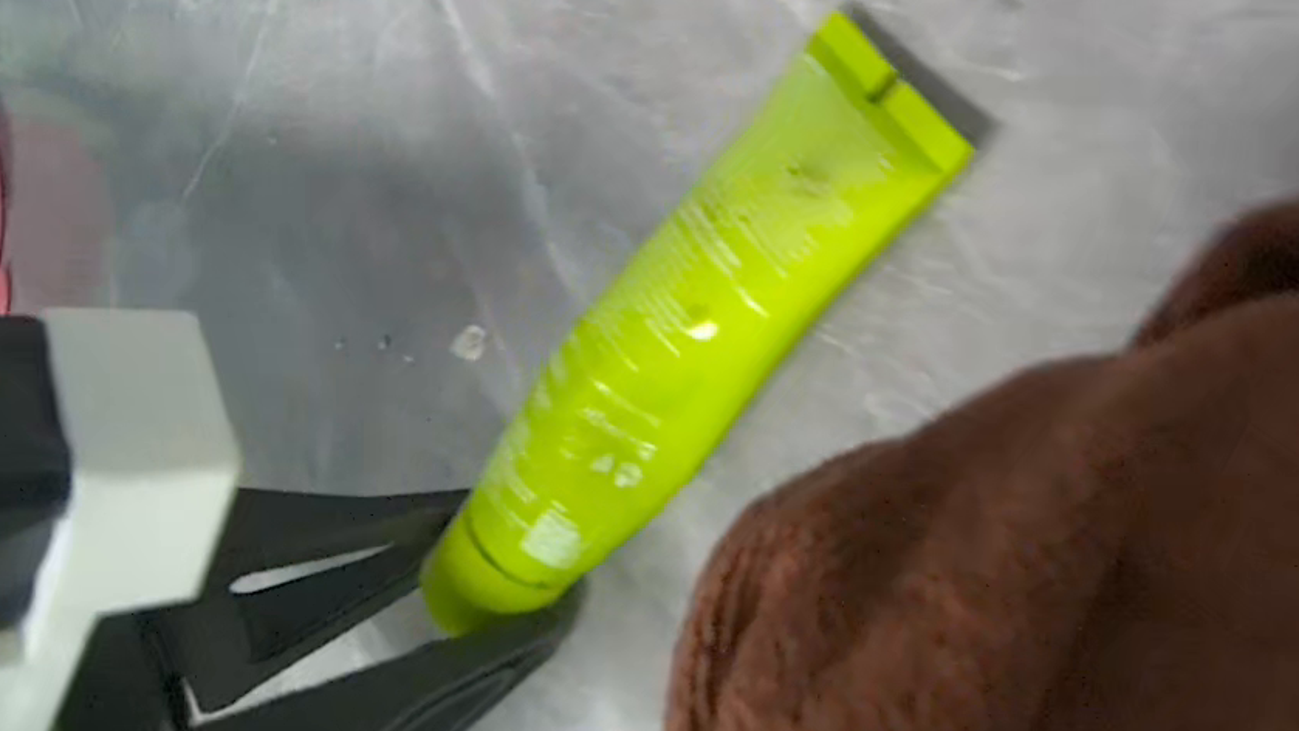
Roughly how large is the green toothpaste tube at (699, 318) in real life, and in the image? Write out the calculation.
True size ≈ 15.3 cm
Edge pixels: (437, 618), (906, 82)
Apparent size = sqrt((906 - 437)^2 + (618 - 82)^2) = 712 px
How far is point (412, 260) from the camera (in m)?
0.293
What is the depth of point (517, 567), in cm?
22.5
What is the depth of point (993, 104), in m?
0.197
